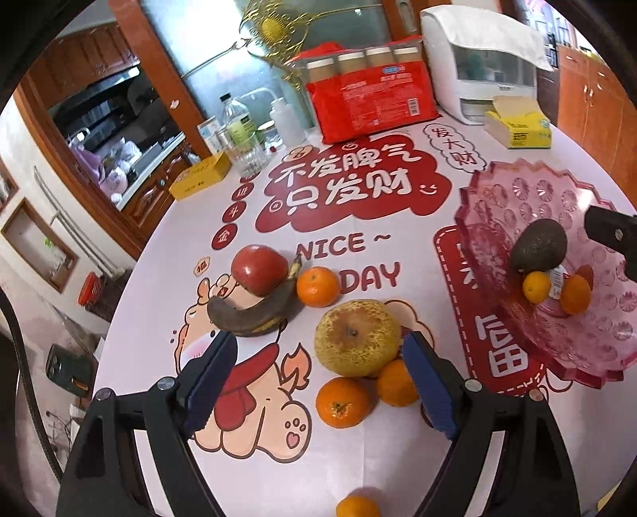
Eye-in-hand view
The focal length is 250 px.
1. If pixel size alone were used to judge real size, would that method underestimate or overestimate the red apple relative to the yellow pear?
underestimate
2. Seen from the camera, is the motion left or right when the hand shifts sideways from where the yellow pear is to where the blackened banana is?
left
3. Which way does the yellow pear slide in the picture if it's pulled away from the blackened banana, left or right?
right
